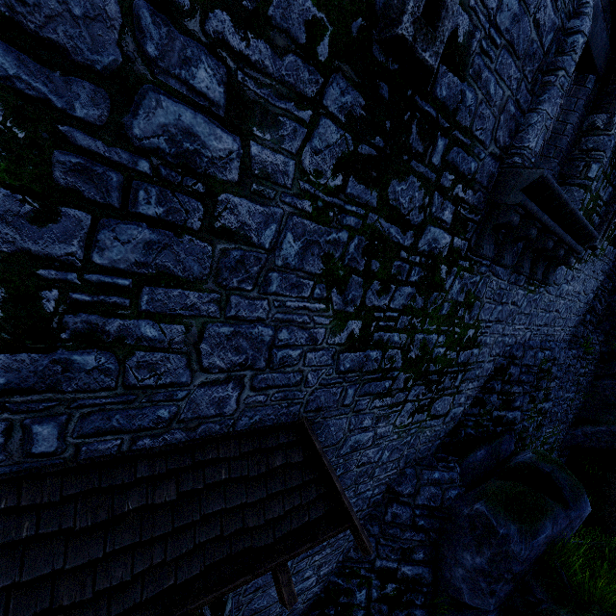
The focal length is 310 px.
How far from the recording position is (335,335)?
157 inches

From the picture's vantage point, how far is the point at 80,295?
2236mm

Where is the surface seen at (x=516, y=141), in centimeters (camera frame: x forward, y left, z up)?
(468, -316, 254)

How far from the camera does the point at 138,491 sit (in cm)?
289

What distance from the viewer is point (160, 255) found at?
2445 millimetres

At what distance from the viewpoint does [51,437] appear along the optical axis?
2.47m

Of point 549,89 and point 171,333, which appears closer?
point 171,333

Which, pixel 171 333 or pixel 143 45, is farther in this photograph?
pixel 171 333

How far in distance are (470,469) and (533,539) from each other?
172 cm

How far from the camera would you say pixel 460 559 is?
6441 millimetres

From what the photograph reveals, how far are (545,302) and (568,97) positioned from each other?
4.78 m

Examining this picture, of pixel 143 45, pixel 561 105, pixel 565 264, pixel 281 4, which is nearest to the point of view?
pixel 143 45

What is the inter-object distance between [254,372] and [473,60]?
443 cm

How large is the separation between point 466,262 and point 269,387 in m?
3.90

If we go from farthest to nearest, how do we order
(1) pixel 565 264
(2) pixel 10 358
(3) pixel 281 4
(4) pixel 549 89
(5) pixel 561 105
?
(1) pixel 565 264, (5) pixel 561 105, (4) pixel 549 89, (3) pixel 281 4, (2) pixel 10 358

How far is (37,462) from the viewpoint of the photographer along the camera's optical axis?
2479 mm

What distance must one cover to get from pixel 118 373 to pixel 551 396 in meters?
12.8

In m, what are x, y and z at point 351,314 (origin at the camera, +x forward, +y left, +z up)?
(4.01, -0.57, -0.08)

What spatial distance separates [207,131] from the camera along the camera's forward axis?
2320mm

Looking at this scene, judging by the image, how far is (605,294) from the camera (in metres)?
11.5

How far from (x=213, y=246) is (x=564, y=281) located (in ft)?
32.9

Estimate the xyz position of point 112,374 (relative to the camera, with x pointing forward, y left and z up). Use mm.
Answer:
(2564, 1631, -557)
